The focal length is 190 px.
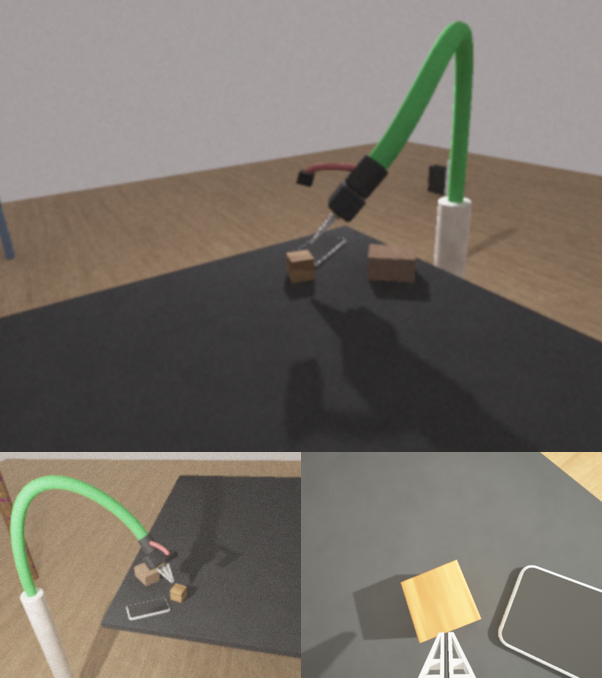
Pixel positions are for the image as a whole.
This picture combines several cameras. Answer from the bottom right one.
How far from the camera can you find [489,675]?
164 millimetres

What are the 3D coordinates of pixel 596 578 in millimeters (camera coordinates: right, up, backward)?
(129, -11, -175)

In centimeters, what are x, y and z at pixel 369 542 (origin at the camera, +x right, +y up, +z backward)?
(-9.0, 2.5, -20.9)

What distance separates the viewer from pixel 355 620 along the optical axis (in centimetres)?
18.9

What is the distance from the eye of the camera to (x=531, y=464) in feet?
0.695

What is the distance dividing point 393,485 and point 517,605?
0.189 meters

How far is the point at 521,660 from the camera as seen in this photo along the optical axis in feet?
0.539

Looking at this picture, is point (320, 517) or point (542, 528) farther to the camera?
point (320, 517)

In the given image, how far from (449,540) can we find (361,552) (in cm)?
9.8

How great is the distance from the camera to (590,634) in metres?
0.157

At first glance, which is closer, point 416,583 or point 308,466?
point 416,583

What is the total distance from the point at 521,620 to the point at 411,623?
99mm

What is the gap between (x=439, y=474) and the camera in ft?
0.728

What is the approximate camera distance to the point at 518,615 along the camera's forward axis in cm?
16.6

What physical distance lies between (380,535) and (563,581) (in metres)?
0.186

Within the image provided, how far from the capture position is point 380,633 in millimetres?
183

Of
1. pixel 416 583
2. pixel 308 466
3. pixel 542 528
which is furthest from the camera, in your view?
pixel 308 466
